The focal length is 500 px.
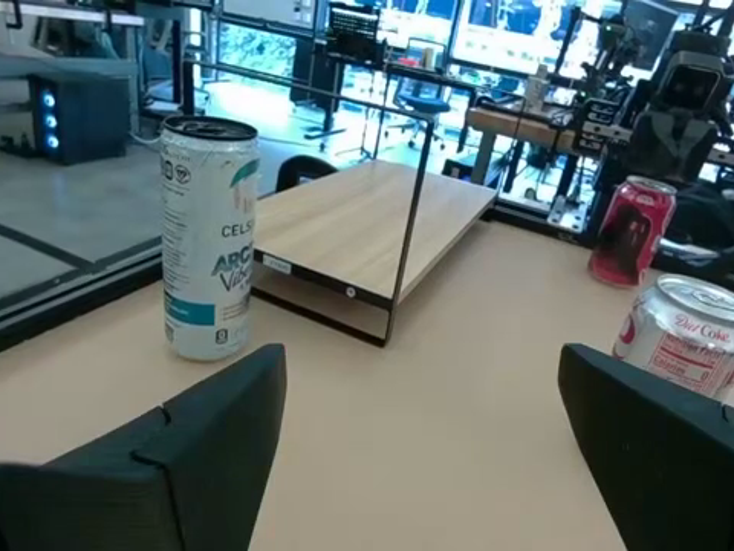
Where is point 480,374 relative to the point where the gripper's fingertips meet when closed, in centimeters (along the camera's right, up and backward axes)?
(7.7, -5.7, -27.8)

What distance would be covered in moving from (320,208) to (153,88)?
13.691ft

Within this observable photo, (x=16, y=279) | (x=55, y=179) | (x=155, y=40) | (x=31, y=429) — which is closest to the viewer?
(x=31, y=429)

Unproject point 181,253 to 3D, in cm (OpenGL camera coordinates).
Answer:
(-11.4, 1.4, -30.7)

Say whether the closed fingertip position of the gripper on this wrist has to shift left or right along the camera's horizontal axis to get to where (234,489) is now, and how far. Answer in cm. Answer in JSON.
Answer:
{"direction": "left", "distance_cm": 3.4}

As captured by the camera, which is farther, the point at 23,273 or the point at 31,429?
the point at 23,273

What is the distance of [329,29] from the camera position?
3437 mm

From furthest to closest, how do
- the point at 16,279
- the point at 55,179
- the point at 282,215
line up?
1. the point at 55,179
2. the point at 16,279
3. the point at 282,215

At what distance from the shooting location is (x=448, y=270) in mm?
553

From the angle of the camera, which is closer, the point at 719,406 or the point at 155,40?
the point at 719,406

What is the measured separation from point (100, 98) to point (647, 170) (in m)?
3.27

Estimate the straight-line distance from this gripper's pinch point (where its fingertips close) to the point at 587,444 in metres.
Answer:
0.04

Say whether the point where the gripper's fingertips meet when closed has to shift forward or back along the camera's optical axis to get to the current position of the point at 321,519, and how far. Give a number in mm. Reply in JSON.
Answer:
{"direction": "forward", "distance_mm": 136}

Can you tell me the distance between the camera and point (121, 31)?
335.4cm

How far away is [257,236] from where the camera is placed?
1.435ft

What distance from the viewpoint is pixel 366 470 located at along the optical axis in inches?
11.06

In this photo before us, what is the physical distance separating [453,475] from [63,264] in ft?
6.93

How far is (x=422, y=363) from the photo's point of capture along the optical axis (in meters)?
0.39

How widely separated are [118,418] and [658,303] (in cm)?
31.3

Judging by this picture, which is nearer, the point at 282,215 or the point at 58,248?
the point at 282,215

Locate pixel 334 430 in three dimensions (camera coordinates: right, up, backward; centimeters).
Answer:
(-2.0, -9.6, -30.5)

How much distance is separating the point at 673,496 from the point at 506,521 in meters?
0.22

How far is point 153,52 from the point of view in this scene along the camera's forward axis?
12.916 ft

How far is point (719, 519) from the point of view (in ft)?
0.20

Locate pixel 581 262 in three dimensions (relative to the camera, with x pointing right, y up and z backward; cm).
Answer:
(28.5, 1.7, -65.0)

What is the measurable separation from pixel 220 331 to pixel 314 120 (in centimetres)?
410.5

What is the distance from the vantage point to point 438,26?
11.034 ft
